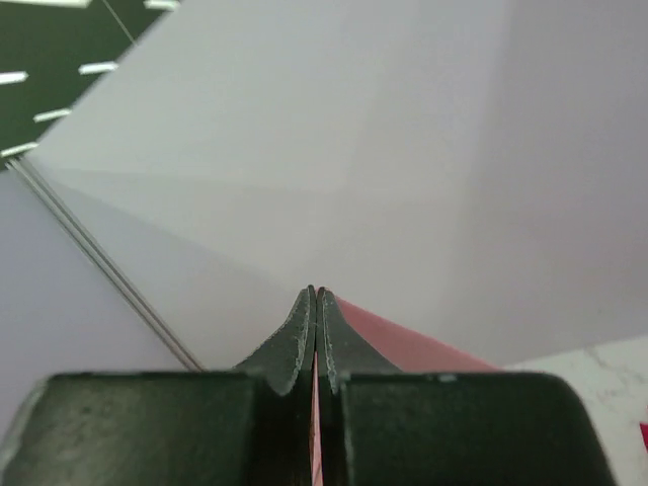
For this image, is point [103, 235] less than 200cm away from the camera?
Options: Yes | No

Yes

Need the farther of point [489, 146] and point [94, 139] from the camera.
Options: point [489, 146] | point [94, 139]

point [94, 139]

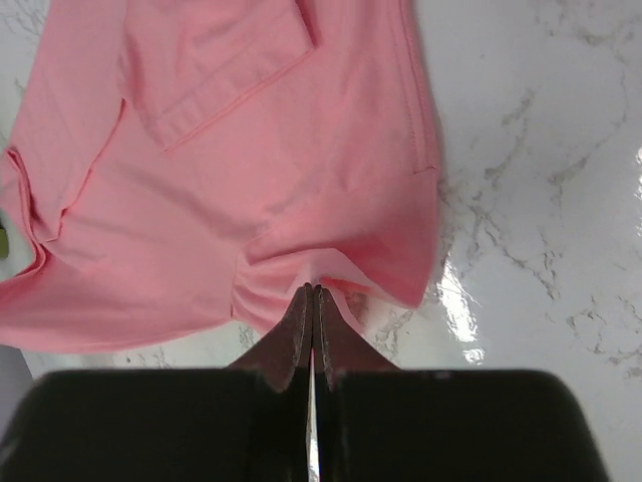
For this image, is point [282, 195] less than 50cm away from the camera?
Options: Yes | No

Yes

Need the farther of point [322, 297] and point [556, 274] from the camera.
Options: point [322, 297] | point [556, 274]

point [556, 274]

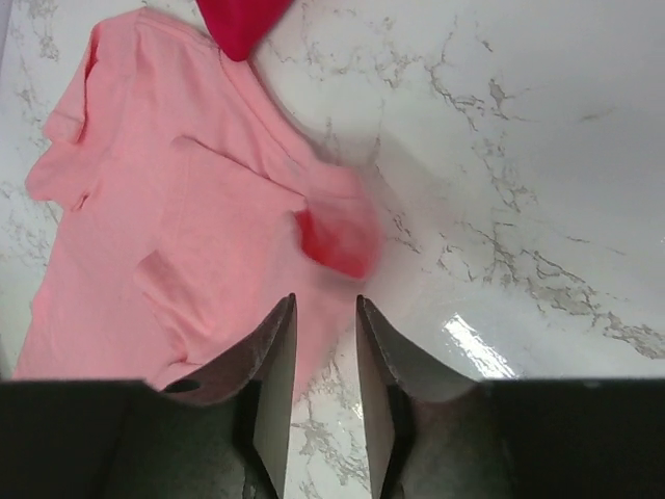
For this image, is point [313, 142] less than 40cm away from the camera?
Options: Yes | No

Yes

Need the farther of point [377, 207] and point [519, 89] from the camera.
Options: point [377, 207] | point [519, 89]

point [377, 207]

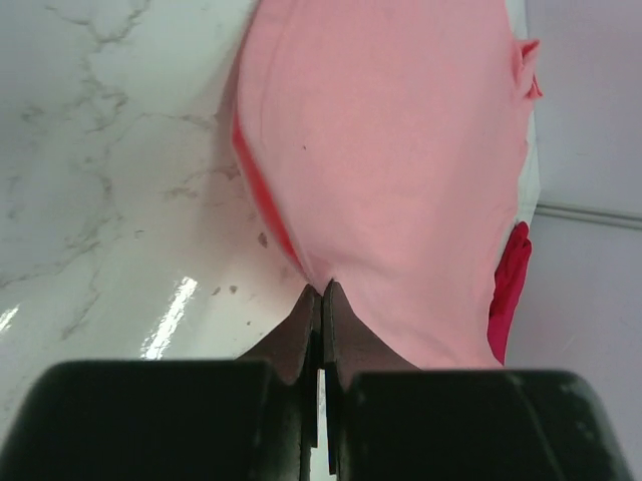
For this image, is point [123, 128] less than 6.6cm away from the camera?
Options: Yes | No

No

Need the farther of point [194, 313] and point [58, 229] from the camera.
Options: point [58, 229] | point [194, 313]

point [194, 313]

